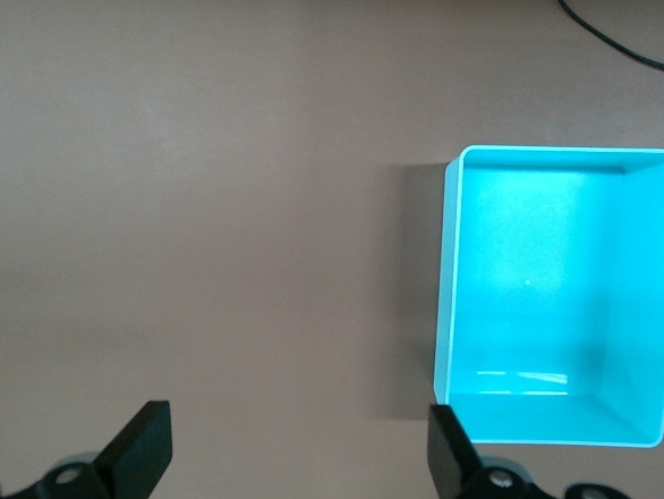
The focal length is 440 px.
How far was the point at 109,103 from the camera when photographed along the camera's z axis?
54.3 cm

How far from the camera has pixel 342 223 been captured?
1.819 feet

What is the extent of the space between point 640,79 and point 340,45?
0.36 meters

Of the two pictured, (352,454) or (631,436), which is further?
(352,454)

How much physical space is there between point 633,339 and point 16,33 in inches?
32.61

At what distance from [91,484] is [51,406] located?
2.006 ft

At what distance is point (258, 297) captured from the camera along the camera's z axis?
56.9 centimetres

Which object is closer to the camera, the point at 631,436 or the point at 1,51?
the point at 631,436

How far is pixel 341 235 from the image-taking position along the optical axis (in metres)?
0.56

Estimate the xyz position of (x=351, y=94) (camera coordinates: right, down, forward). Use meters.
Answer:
(0.024, -0.188, 0.535)

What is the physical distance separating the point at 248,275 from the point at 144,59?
0.964ft

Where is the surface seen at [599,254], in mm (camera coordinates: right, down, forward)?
(338, 7, 549)

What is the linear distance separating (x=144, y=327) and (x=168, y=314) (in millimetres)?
37

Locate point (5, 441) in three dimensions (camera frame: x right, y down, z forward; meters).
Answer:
(-0.455, 0.268, 0.603)

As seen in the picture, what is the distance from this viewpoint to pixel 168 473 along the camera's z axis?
0.60 meters

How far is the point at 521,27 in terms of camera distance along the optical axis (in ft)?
1.71

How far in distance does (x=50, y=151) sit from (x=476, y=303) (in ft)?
1.89

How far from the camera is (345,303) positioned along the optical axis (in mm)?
567

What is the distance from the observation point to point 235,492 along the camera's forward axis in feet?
1.98

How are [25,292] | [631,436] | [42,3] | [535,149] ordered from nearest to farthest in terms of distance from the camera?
1. [535,149]
2. [631,436]
3. [42,3]
4. [25,292]

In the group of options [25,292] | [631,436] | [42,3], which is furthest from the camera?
[25,292]

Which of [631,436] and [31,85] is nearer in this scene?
[631,436]

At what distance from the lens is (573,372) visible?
568 millimetres
